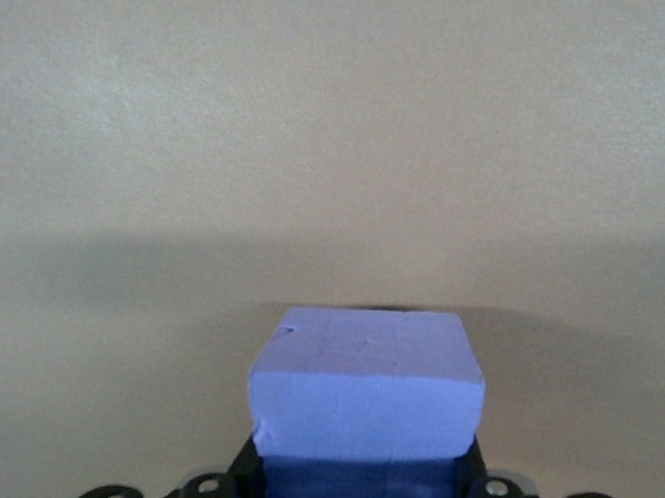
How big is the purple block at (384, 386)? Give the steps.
Actual span ≈ 5.8 cm
Edges: (248, 381), (482, 390)
Span in the image = √((482 − 248)² + (390 − 381)²) = 234 px
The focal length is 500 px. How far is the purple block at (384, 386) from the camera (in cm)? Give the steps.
Depth = focal length × actual span ÷ span in the image = 500 × 5.8 ÷ 234 = 12.4 cm
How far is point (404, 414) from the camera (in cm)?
12.4
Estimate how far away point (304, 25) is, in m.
0.197
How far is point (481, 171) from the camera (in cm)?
20.3
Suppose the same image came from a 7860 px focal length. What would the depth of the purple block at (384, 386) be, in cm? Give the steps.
Depth = focal length × actual span ÷ span in the image = 7860 × 5.8 ÷ 234 = 194.8 cm
